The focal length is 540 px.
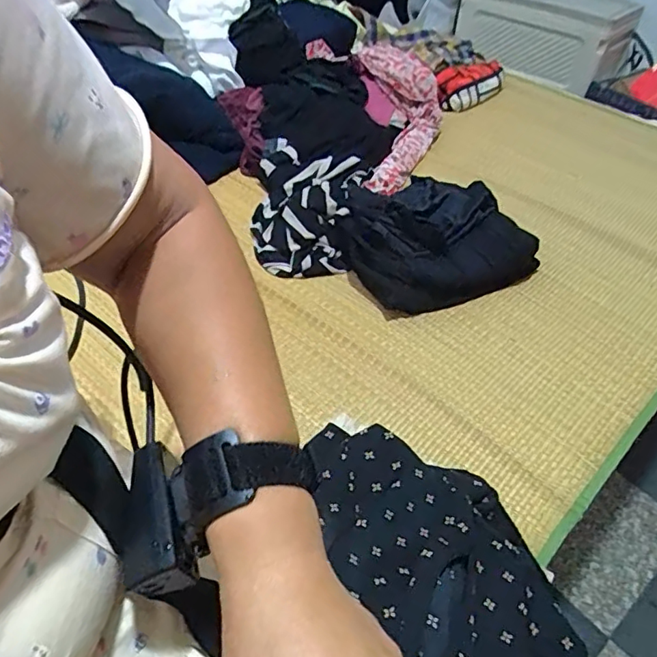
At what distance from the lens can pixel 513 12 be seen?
5.284ft

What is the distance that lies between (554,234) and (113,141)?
734 millimetres

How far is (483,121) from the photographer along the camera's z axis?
1126 mm

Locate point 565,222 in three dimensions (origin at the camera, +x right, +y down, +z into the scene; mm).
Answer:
(378, -167, 846)

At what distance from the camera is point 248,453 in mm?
244

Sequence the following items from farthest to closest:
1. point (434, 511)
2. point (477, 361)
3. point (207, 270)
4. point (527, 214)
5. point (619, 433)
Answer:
point (527, 214) → point (477, 361) → point (619, 433) → point (434, 511) → point (207, 270)

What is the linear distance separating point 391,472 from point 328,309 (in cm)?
29.7

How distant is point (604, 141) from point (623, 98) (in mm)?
445

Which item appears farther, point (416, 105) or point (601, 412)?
point (416, 105)

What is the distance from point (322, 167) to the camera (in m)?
0.89

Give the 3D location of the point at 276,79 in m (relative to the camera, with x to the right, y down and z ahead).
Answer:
(-0.093, -0.446, 0.986)

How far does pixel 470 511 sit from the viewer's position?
0.43 metres

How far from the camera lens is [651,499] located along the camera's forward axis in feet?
3.39

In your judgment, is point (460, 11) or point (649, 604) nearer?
point (649, 604)

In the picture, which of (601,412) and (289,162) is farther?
(289,162)

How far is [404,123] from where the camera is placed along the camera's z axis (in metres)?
1.03

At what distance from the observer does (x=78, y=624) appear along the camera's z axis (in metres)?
0.23

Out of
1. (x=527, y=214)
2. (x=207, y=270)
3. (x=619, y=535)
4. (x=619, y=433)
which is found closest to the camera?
(x=207, y=270)

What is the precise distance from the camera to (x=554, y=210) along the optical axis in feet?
2.87

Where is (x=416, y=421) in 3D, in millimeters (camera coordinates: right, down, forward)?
(94, 100, 567)

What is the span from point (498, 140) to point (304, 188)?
0.51 m

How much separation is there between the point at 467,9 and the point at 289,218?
1.36 metres

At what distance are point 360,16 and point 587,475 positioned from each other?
3.401 feet
